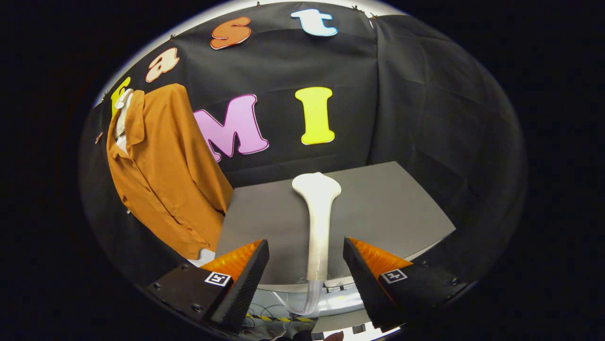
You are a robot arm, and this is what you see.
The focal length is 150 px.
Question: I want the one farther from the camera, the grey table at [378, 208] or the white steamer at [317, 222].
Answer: grey table

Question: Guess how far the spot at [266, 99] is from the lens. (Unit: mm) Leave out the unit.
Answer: 567

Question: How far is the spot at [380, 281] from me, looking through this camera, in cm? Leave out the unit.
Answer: 6.2

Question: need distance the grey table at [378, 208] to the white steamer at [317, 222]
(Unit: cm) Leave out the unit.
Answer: 15.1

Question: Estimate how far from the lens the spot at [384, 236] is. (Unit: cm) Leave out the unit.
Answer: 25.2

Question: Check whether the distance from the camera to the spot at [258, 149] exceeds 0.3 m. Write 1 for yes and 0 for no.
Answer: 1

